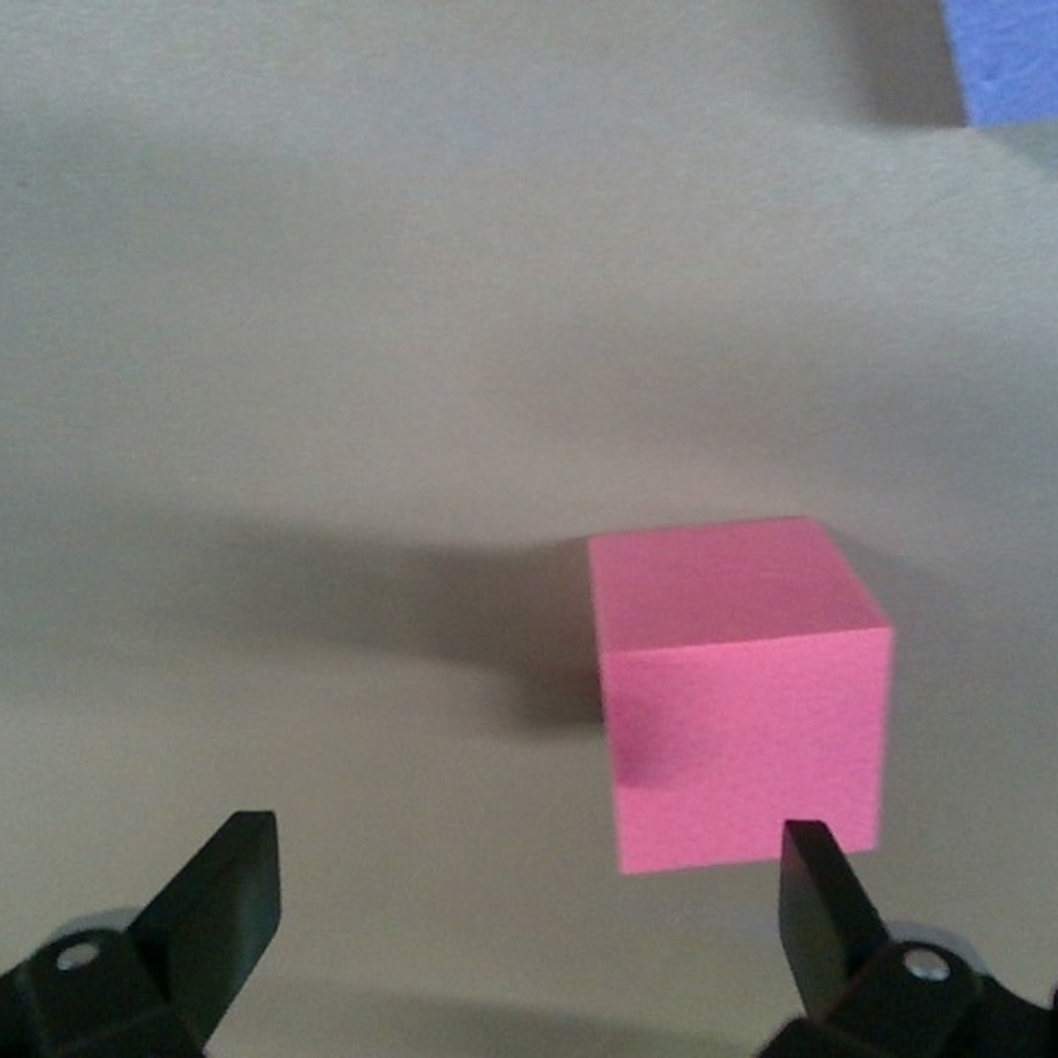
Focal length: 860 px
### Is the block seen at <741, 633> small enough across to fit a 10cm opening? Answer yes or no.
yes

